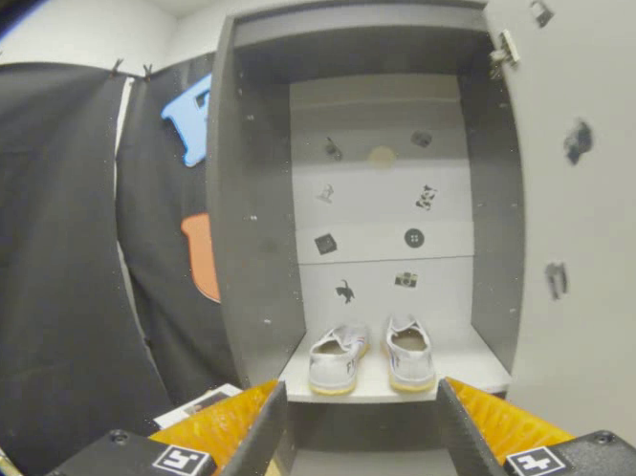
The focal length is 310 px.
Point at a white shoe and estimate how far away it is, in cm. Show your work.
Position in the image: (338, 373)
Opposite edges: (309, 357), (359, 360)
Size in the image = √((359 - 309)² + (360 - 357)²) = 50 px
Actual size ≈ 6.7 cm
Distance from the camera = focal length · actual size / size in the image = 310 · 6.7 / 50 = 41.5 cm
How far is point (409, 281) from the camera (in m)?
0.619
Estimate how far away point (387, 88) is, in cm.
55.2
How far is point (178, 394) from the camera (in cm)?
91.3
